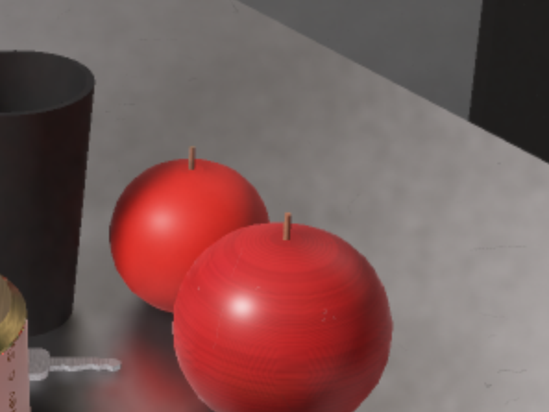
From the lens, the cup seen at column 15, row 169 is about 57.1 cm away.
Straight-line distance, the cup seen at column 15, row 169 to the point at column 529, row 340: 22.7 cm.
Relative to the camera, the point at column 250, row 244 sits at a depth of 54.4 cm.
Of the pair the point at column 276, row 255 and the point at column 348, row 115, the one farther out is the point at column 348, row 115.
